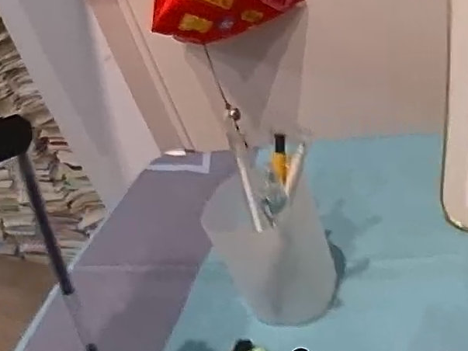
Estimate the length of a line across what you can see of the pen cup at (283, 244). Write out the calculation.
True size: about 6.9 cm
Opposite edges: (225, 264), (323, 231)
Size in the image = sqrt((323 - 225)^2 + (264 - 231)^2) = 103 px
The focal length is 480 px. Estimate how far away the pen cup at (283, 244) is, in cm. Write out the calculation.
Depth = focal length * true size / size in the image = 480 * 6.9 / 103 = 32.2 cm
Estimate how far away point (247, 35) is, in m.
0.67
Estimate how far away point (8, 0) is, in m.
0.64
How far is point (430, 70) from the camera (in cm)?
63.0
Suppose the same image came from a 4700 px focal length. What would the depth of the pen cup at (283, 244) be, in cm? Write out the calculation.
Depth = focal length * true size / size in the image = 4700 * 6.9 / 103 = 314.9 cm
